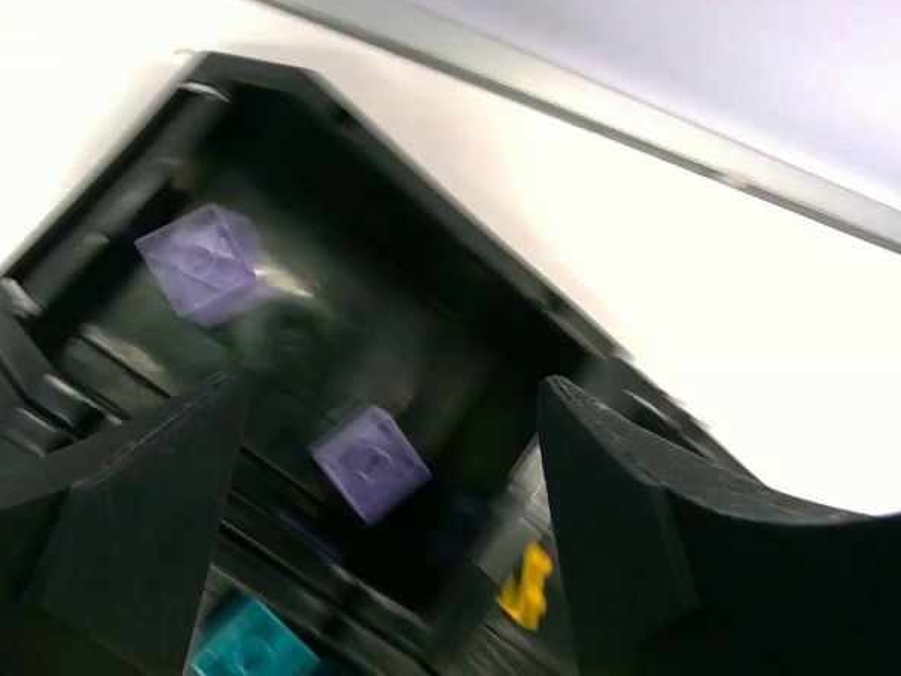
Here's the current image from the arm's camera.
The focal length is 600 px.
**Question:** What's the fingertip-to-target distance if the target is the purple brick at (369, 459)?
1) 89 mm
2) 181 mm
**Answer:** 1

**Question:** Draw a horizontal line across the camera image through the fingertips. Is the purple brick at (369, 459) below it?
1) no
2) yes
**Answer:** 2

